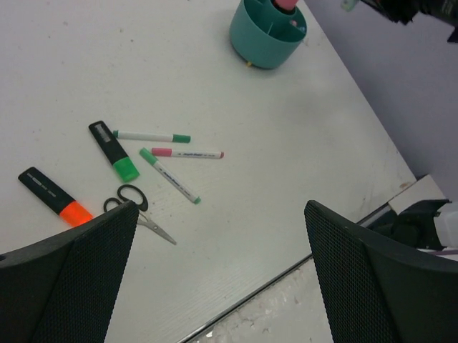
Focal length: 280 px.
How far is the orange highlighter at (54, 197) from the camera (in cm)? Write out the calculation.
True span ≈ 2.6 cm
Edge pixels: (48, 205), (62, 189)
Apparent span = √((62 - 48)² + (205 - 189)²) = 21 px
Distance from the camera = focal length × true span / apparent span = 280 × 2.6 / 21 = 34.7 cm
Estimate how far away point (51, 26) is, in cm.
45.8
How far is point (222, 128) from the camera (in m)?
0.517
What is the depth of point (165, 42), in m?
0.539
